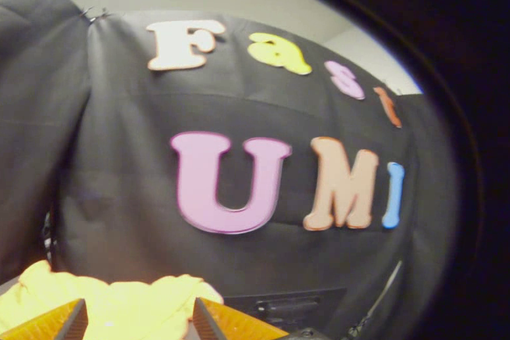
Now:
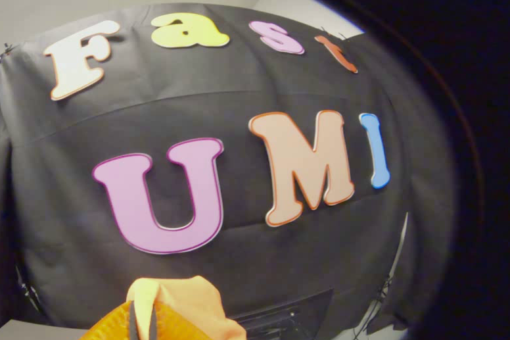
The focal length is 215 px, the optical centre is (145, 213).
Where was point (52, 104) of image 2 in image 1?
[146, 71]
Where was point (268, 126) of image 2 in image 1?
[326, 147]
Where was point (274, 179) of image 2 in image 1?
[318, 191]
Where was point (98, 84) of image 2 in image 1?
[197, 69]
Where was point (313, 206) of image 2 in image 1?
[339, 224]
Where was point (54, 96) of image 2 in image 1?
[152, 66]
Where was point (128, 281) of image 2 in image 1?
[166, 250]
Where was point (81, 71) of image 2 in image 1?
[184, 53]
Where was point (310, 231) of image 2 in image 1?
[329, 246]
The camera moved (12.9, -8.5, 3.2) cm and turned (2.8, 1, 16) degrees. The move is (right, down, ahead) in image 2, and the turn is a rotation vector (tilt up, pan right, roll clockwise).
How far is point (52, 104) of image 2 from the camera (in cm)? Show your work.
Same point in image 1: (146, 71)
Lens distortion: too large to triangulate
Depth by eye ≈ 48.3 cm
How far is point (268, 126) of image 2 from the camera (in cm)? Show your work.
Same point in image 1: (326, 147)
Lens distortion: too large to triangulate
Depth by eye ≈ 41.1 cm
